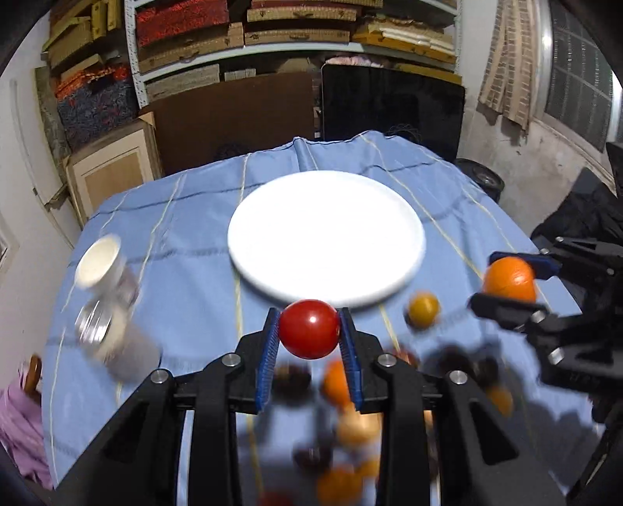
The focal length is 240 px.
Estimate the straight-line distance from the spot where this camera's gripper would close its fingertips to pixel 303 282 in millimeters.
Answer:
134

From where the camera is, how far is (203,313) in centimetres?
25.3

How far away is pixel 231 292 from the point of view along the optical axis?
0.273 metres

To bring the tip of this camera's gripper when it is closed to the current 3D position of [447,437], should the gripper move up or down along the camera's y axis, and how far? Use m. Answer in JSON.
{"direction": "down", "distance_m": 0.019}

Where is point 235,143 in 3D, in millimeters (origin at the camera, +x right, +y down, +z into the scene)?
(-372, -586, 1101)

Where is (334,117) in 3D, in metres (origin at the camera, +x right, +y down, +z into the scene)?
(0.137, -0.715, 1.075)

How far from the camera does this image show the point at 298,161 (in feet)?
1.598

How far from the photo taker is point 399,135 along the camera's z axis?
46.75 inches

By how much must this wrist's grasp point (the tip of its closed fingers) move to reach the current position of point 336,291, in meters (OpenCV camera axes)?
(0.029, 0.001, 0.111)

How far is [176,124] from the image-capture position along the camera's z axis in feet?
3.051

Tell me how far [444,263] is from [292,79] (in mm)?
1138

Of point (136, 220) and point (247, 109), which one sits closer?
point (136, 220)

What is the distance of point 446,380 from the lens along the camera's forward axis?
63mm

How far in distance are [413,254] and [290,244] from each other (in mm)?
158

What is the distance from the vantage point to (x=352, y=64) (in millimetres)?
947

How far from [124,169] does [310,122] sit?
1.019m

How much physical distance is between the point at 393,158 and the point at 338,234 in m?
0.306

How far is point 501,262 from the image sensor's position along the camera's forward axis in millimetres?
117

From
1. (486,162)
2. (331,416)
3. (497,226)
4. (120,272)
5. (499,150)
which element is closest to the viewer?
(331,416)

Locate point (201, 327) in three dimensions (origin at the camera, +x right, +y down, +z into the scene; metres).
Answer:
(-0.119, 0.079, 0.240)

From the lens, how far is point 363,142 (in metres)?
0.530

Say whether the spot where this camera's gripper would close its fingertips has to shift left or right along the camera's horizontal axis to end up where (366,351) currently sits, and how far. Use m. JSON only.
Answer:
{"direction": "right", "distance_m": 0.023}

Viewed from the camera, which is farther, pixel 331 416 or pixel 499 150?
pixel 499 150

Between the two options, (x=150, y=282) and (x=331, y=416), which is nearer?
(x=331, y=416)

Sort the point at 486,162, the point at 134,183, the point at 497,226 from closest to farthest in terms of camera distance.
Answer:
the point at 497,226 → the point at 134,183 → the point at 486,162

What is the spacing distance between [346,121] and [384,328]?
3.834 feet

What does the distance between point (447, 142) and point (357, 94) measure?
75.1 centimetres
